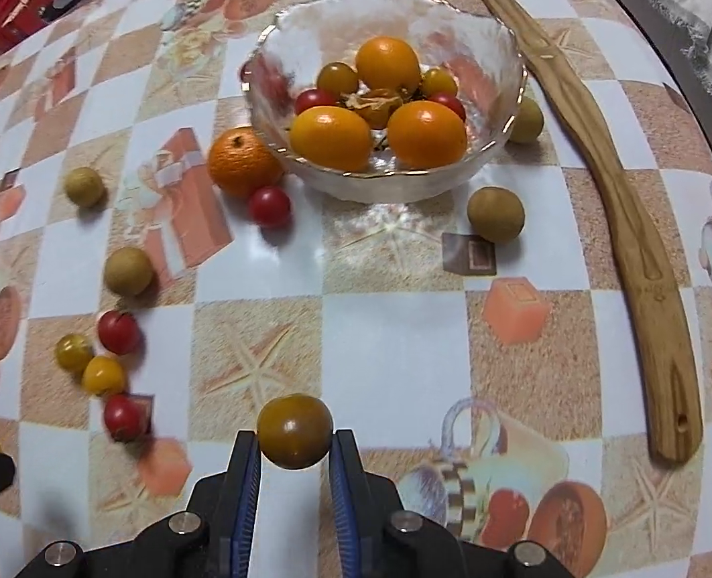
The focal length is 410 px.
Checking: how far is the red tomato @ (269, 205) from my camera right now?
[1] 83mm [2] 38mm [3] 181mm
3
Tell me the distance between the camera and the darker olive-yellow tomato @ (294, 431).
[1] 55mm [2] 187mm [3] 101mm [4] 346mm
3
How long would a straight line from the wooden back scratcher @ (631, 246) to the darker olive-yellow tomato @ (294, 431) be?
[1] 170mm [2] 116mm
1
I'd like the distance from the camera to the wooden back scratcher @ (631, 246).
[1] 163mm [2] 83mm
1
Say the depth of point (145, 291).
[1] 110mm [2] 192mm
2
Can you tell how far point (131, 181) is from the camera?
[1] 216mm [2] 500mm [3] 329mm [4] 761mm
1
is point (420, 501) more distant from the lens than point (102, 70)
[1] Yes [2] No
2
